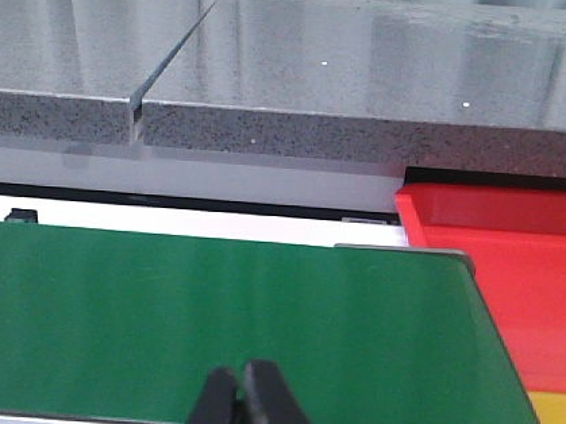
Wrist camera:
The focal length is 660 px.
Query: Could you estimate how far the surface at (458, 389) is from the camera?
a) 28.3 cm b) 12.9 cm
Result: a
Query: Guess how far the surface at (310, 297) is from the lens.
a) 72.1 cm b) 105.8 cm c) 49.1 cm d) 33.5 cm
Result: d
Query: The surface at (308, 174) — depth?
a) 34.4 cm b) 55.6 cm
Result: b
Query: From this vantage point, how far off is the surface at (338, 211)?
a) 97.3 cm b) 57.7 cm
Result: b
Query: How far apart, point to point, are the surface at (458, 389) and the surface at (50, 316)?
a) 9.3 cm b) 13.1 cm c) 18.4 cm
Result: c
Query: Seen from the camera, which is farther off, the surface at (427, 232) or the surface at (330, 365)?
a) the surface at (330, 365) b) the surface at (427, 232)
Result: b
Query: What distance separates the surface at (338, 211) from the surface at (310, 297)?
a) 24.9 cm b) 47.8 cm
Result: a
